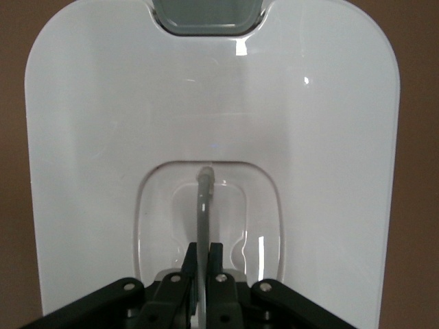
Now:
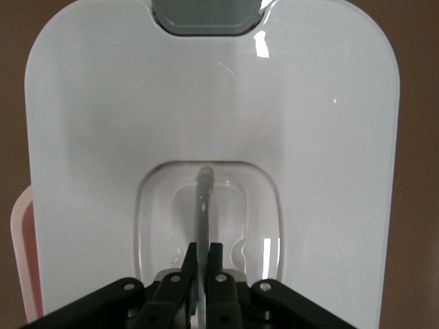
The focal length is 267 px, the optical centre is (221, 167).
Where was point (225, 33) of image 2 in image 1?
moved
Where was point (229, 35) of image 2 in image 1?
moved
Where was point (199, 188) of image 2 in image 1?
moved
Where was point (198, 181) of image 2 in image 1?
moved
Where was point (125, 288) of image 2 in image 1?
on the gripper
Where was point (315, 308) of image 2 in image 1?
on the gripper
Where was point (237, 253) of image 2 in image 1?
moved
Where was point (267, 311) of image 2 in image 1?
on the gripper
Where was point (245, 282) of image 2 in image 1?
on the gripper
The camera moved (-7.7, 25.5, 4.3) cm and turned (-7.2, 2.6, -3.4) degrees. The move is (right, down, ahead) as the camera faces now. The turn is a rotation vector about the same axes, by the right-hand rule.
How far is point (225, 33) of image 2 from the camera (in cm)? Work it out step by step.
Same point in image 1: it moved, so can't triangulate
Depth by eye: about 15.4 cm
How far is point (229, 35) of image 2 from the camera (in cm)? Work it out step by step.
Same point in image 1: it moved, so can't triangulate
Depth by eye: about 15.6 cm
